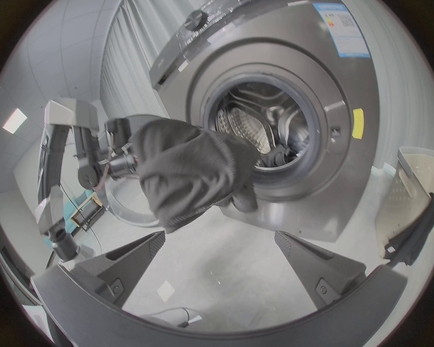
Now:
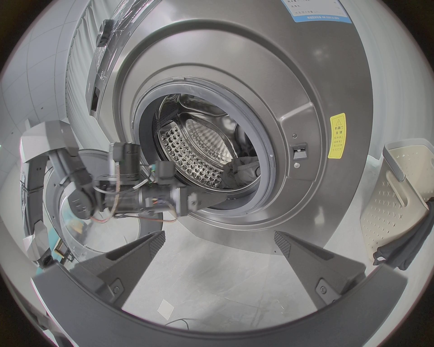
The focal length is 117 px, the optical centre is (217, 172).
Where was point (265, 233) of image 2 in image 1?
[298, 207]
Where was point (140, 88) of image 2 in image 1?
[225, 70]
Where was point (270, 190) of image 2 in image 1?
[312, 160]
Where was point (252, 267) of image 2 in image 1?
[275, 248]
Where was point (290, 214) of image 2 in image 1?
[324, 185]
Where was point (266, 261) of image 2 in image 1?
hidden
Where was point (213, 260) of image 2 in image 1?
[238, 238]
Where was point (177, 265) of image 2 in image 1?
[201, 240]
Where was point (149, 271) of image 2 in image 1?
[170, 244]
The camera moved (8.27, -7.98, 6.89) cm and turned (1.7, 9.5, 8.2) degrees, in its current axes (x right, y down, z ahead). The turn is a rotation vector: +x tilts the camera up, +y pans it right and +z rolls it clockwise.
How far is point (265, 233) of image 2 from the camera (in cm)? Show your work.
Match in image 1: (298, 207)
Lens distortion: too large to triangulate
Depth by eye: about 29.1 cm
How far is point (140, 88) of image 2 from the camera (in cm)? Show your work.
Match in image 1: (225, 70)
Lens distortion: too large to triangulate
Depth by eye: about 15.4 cm
